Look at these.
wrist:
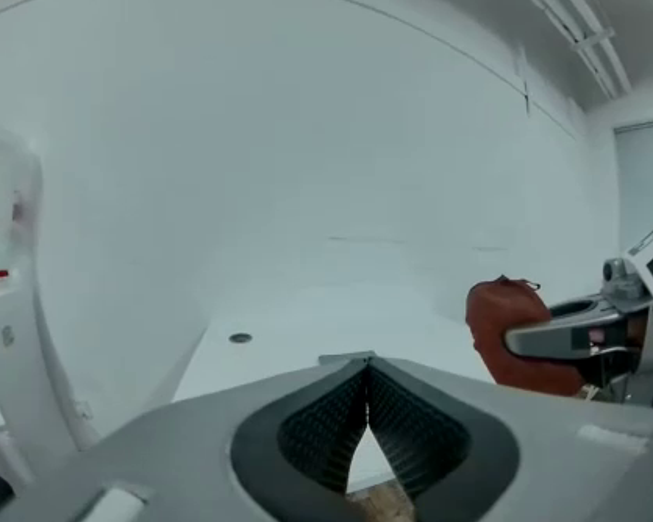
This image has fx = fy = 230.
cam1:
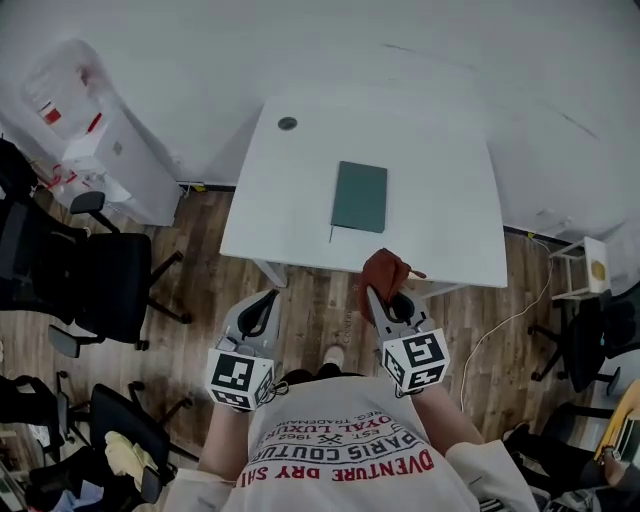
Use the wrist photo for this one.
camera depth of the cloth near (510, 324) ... 6.8 inches
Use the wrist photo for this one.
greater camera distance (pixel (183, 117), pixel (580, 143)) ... pixel (580, 143)
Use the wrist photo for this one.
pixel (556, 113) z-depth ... 46.1 inches
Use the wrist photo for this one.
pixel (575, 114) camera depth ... 50.2 inches
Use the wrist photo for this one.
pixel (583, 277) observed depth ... 55.0 inches
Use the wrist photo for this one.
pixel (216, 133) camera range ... 28.3 inches
